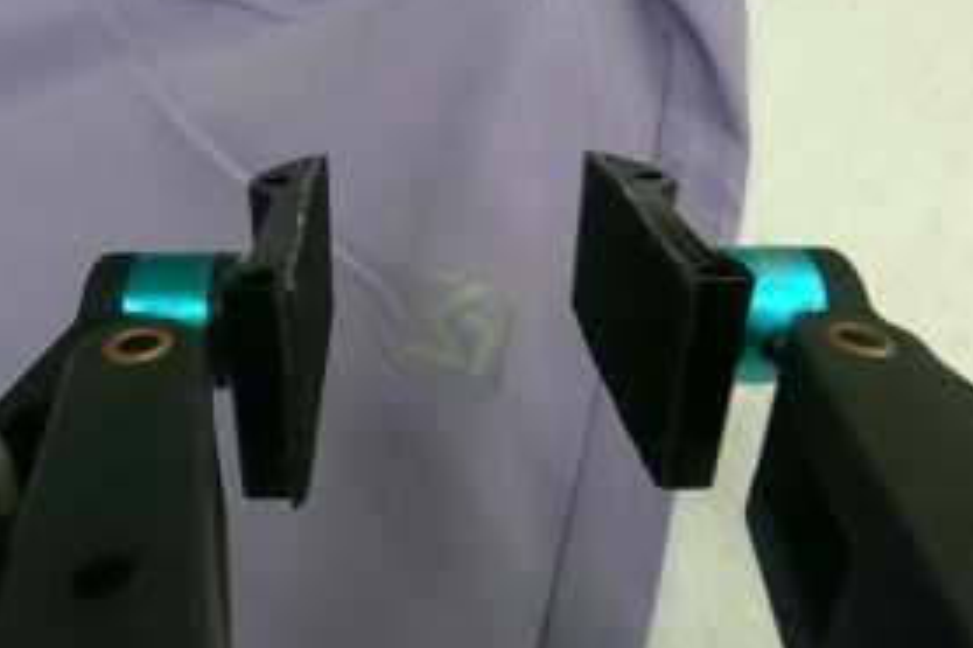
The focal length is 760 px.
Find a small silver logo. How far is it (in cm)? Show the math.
Pixel: (463, 348)
Opposite edges: (425, 314), (509, 339)
Size in the image = sqrt((509 - 425)^2 + (339 - 314)^2) = 88 px
Physical size: about 1.7 cm
Distance = focal length * physical size / size in the image = 760 * 1.7 / 88 = 14.7 cm
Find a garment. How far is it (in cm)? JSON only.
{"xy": [5, 40], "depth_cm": 19.5}
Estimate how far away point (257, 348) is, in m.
0.08
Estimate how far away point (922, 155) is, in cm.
17.2
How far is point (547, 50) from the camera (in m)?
0.19
